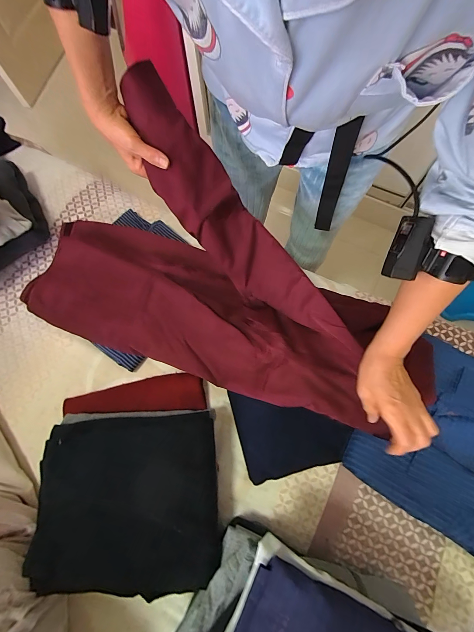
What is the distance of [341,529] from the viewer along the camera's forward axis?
1.579 ft

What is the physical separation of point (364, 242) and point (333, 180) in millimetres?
825

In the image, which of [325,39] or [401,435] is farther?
[401,435]

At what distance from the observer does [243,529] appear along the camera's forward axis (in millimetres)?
430

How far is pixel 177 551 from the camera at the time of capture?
1.306 ft

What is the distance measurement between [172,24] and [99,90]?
36.11 inches

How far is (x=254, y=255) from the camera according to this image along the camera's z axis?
0.536m

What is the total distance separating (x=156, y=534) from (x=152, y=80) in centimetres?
64.8

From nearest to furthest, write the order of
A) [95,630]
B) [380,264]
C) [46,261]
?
[95,630]
[46,261]
[380,264]

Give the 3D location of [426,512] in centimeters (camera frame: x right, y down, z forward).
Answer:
(28.3, 29.4, 42.4)

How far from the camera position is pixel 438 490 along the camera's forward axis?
43.3 cm

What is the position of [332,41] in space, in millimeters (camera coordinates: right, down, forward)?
(65, -187, 194)

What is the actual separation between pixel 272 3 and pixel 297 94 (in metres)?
0.081

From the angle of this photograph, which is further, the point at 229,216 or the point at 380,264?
the point at 380,264

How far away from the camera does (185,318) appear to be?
53.8cm

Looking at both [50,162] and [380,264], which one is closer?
[50,162]

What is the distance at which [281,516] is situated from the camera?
19.25 inches

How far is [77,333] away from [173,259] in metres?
0.239

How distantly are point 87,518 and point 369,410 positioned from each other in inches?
17.13

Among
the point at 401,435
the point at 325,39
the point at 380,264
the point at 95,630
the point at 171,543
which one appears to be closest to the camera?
the point at 325,39

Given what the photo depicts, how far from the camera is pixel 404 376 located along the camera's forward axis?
1.245 ft

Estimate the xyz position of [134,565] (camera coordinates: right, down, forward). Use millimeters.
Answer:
(-139, 339, 385)

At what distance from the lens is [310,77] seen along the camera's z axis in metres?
0.222
